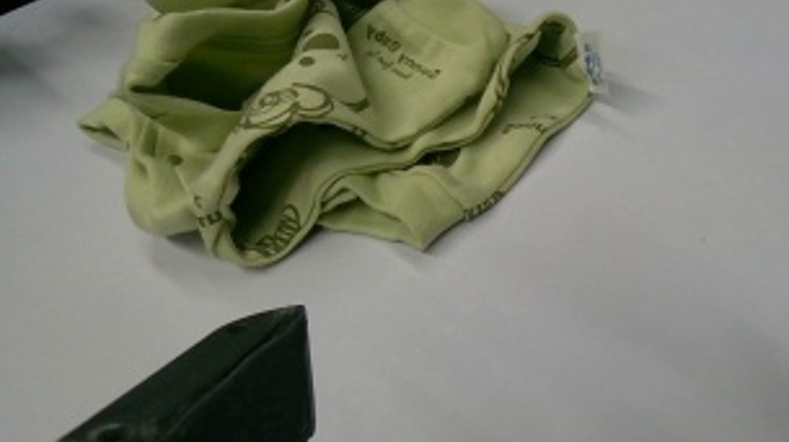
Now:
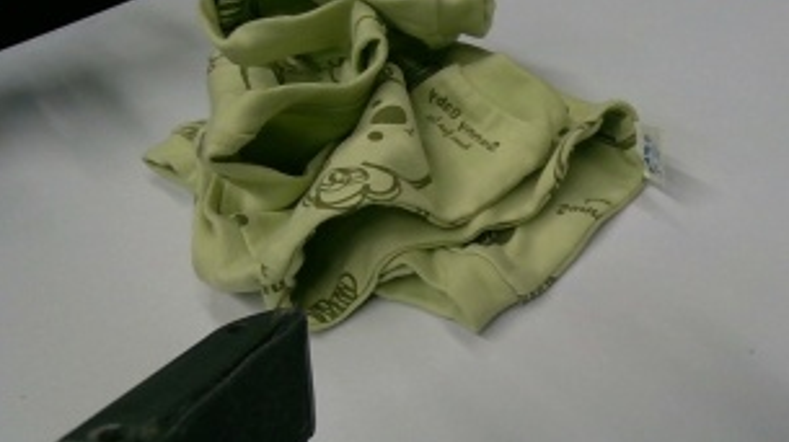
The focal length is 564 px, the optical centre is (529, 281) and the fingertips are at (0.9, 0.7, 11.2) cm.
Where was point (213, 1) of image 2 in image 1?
out of view
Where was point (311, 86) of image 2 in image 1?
[235, 12]
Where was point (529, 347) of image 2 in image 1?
[477, 259]
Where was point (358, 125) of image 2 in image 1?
[291, 58]
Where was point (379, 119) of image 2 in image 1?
[310, 46]
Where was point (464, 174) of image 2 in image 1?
[405, 101]
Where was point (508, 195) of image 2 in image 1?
[451, 117]
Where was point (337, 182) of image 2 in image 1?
[267, 104]
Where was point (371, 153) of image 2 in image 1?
[301, 76]
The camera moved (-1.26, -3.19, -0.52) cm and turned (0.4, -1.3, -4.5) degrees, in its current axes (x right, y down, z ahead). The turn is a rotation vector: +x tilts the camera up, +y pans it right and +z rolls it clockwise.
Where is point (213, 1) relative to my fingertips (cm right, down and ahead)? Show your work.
Same point in image 1: out of view, so can't triangulate
Estimated depth ≈ 26.5 cm
Right of the camera ≈ -15.0 cm
Down from the camera ≈ -13.3 cm
Offset = (right, down, depth) - fingertips = (-15.0, -13.3, 26.5) - (0.9, 0.7, 11.2) = (-15.9, -14.0, 15.3) cm
Would closing now pinch that exact spot? no
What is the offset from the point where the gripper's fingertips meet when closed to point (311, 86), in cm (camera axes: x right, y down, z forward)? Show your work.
Same point in image 1: (235, 12)
Lens distortion: small
Corrected for the turn = (235, 12) rotated by (-0.4, 1.3, 4.5) degrees = (273, -2)
Parallax in y = -2 - 86 = -88 px
Pixels from centre = -2 - 281 = -283 px
Depth = (focal length · move down - pixels from centre · move ahead) / parallax = (564 · (-3.19) - (-283) · (-0.52)) / (-88) = (-1799.16 - 147.16) / (-88) = -1946.32 / (-88) = 22.1 cm
Right of the camera = (x - centre x) · depth / focal length = (311 - 529) · 22.1 / 564 = -8.5 cm
Down from the camera = (y - centre y) · depth / focal length = (86 - 281) · 22.1 / 564 = -7.6 cm
Offset = (right, down, depth) - fingertips = (-8.5, -7.6, 22.1) - (0.9, 0.7, 11.2) = (-9.4, -8.3, 10.9) cm
Would closing now pinch that exact spot? no
